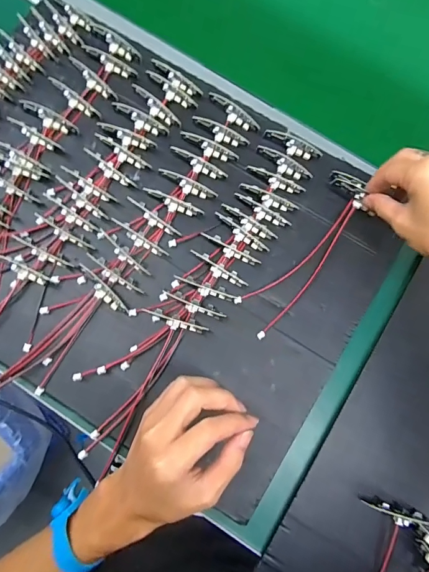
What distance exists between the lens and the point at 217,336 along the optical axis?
37.7cm

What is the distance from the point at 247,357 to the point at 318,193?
18.6 centimetres

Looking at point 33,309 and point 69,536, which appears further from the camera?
point 33,309

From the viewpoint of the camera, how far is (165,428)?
285 millimetres

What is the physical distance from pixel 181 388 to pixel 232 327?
98mm

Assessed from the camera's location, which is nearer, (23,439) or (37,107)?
(37,107)

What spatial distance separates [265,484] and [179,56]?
469 mm

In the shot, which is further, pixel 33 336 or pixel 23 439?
pixel 23 439

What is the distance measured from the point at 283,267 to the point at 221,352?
0.106 meters

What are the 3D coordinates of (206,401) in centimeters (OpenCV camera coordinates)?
(-0.6, 8.6, 28.9)

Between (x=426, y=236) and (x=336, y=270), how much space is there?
10.4cm

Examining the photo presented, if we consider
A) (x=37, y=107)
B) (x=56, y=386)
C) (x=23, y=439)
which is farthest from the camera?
(x=23, y=439)

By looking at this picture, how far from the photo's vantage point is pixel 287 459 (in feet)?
1.179

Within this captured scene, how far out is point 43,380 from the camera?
36.2 centimetres

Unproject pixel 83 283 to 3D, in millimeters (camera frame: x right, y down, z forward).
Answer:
(-130, -2, 385)

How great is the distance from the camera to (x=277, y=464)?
36.0 cm

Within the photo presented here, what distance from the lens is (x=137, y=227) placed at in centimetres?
39.2

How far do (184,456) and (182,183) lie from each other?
0.250 meters

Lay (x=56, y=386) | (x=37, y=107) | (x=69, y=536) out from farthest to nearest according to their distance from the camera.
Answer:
1. (x=37, y=107)
2. (x=56, y=386)
3. (x=69, y=536)

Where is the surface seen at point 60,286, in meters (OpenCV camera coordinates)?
(-0.152, 0.000, 0.383)

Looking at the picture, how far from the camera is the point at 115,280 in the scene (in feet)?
1.241

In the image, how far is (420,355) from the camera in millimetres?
395

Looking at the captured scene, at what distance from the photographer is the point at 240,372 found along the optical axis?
1.225ft
